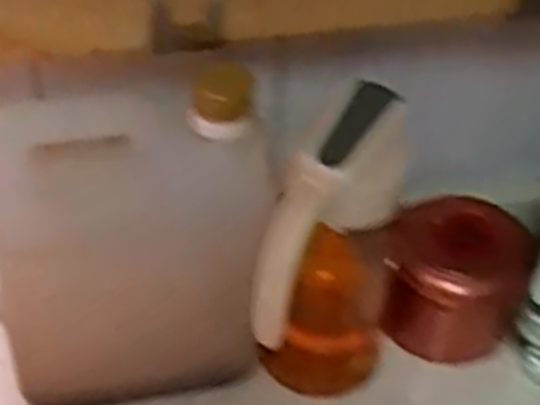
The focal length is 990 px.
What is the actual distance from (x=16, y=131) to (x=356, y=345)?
270 millimetres

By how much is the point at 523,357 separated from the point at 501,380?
0.094 feet

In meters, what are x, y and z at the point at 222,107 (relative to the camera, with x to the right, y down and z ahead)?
(-0.025, -0.050, 0.529)

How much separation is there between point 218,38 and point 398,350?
26.5 centimetres

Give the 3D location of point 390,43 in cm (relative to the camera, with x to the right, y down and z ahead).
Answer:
(6.7, -8.9, 57.7)

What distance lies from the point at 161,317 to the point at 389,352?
0.530ft

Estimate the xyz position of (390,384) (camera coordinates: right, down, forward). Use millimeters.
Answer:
(82, 123, 674)

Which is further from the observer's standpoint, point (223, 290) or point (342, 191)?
point (223, 290)

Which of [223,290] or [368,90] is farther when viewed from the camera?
[223,290]

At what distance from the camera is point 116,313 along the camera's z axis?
0.623 m

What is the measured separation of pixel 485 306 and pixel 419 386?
2.76 inches

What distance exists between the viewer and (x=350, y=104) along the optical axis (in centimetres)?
55.3

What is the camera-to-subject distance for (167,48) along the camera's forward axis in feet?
1.761

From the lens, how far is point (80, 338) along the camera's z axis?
0.625 m

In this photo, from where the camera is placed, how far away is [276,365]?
66.0 cm

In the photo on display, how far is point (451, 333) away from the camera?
0.677 metres

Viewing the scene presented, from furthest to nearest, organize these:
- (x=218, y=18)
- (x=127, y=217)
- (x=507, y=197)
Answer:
(x=507, y=197) > (x=127, y=217) > (x=218, y=18)

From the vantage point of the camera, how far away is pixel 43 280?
59.8 cm

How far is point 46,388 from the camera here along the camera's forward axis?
63.2 centimetres

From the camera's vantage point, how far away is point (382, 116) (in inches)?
21.62

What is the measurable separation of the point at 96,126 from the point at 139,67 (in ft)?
0.129

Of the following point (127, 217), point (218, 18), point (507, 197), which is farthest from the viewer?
point (507, 197)

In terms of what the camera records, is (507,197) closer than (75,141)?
No
